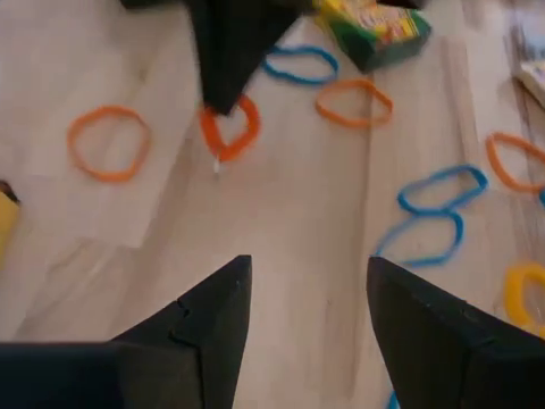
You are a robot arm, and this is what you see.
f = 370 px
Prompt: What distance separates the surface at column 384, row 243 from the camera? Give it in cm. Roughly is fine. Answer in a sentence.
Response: The distance between the lens and the surface at column 384, row 243 is 25 cm.

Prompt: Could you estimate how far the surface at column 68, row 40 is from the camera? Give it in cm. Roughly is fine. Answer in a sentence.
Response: The surface at column 68, row 40 sits 31 cm from the camera.

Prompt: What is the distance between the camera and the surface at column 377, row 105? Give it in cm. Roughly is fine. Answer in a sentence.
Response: Looking through the camera, the surface at column 377, row 105 is about 31 cm away.

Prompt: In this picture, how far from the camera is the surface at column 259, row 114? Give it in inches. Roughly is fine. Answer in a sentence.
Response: The distance between the lens and the surface at column 259, row 114 is 11 in.

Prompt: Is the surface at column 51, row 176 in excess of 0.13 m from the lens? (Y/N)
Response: Y

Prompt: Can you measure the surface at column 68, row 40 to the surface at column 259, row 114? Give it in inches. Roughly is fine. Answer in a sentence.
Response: As the crow flies, the surface at column 68, row 40 to the surface at column 259, row 114 is 7 in.

